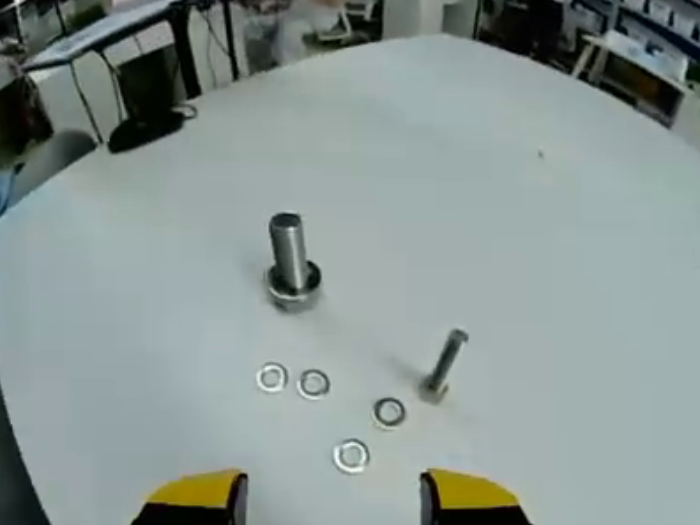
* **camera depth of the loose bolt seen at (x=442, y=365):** 17.7 cm
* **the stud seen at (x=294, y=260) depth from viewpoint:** 22.0 cm
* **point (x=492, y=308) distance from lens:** 24.6 cm
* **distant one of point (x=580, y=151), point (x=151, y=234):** Point (x=580, y=151)
